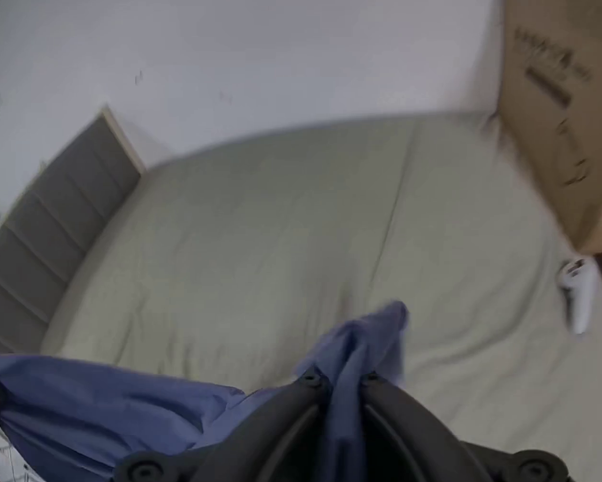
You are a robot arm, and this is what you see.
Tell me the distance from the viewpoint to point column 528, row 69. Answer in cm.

I'd say 41.2 cm.

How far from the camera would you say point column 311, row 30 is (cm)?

I'd say 66.3 cm.

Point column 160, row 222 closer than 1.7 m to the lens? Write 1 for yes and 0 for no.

1

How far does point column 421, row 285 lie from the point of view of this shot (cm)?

Roughly 40.0 cm.

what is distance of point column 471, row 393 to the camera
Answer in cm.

Somewhere near 27.2 cm.

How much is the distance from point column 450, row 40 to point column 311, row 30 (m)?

It comes to 0.415 m.

